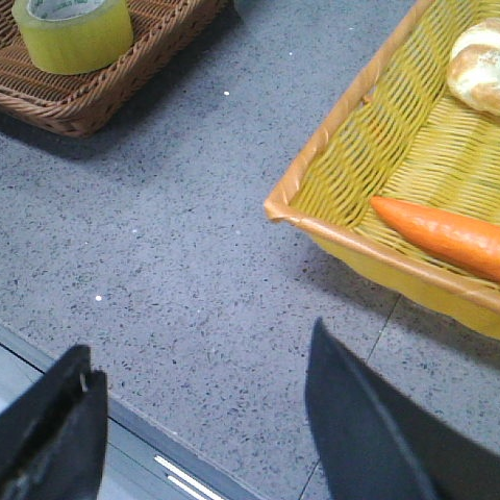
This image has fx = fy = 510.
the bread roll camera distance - 394 millimetres
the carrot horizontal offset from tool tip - right by 153 millimetres
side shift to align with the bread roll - right by 220 millimetres
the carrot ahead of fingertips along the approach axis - 193 millimetres
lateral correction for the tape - left by 114 millimetres
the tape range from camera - 481 millimetres
